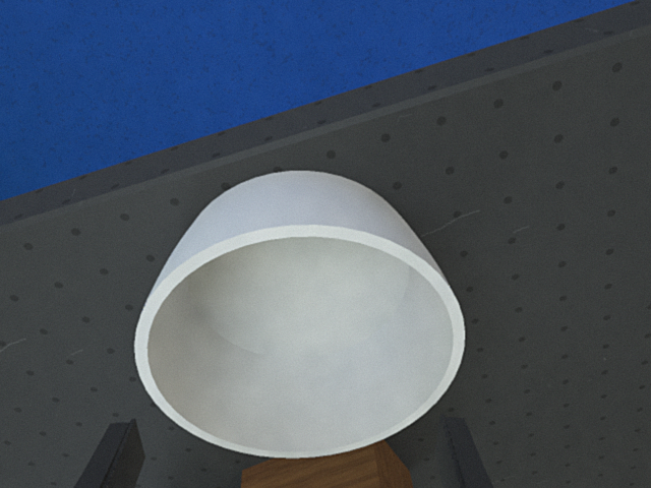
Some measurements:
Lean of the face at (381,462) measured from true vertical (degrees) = 0
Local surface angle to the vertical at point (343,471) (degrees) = 0
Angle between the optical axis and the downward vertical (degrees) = 35
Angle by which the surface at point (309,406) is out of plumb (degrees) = 8
